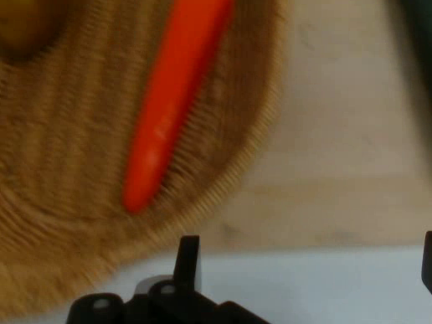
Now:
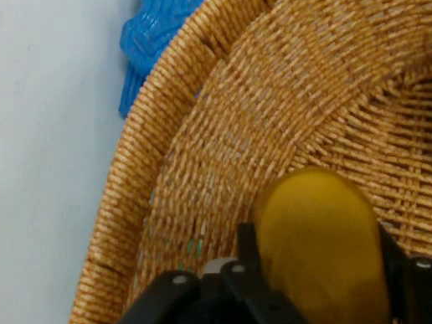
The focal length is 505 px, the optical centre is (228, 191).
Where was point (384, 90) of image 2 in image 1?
out of view
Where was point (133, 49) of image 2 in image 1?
out of view
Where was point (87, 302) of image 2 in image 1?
out of view
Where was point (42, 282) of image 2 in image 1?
out of view
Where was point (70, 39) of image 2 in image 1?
out of view
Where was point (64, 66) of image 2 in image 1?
out of view
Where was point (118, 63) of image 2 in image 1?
out of view
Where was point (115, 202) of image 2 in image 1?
out of view
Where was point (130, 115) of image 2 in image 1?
out of view
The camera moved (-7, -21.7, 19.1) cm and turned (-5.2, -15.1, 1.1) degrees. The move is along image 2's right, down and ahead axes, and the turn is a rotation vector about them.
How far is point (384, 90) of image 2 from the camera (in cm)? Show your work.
Same point in image 1: out of view, so can't triangulate
Depth by eye ≈ 23.8 cm
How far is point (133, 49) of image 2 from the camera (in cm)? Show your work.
Same point in image 1: out of view, so can't triangulate
Depth by eye ≈ 40.0 cm
